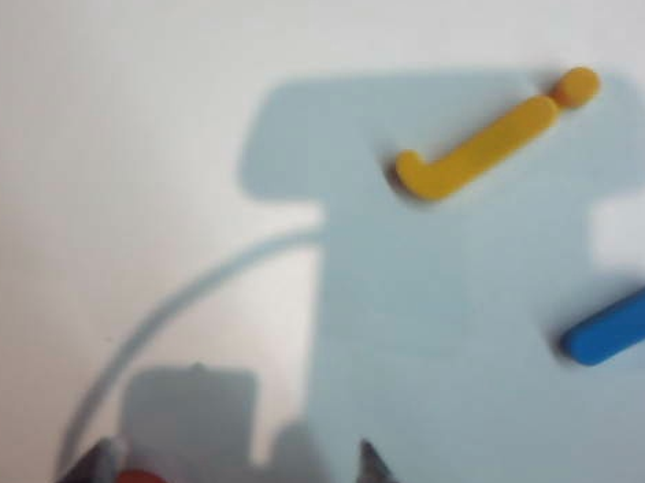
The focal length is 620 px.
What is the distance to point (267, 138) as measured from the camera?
0.437 ft

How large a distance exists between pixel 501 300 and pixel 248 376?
54 millimetres

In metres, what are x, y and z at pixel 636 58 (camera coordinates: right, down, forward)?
(0.061, -0.036, 0.123)

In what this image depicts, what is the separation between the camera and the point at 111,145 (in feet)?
0.46

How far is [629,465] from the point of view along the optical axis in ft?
0.40

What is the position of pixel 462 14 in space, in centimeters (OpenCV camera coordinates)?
(2.9, -4.7, 12.7)

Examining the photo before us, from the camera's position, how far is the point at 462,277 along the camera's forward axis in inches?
5.00

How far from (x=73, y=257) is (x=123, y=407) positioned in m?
0.04

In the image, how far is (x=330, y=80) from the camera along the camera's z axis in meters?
0.13

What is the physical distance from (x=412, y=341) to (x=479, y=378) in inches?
0.57

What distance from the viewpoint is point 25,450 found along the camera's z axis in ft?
0.46

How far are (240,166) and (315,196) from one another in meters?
0.02

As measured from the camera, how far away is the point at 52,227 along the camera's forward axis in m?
0.14

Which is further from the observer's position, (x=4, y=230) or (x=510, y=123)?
(x=4, y=230)

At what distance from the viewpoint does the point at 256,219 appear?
13.3cm

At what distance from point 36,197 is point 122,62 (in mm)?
37

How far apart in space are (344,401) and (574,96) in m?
0.08

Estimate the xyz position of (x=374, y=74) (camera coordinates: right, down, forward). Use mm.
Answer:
(11, -35, 130)

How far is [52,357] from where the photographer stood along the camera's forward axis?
0.460 ft
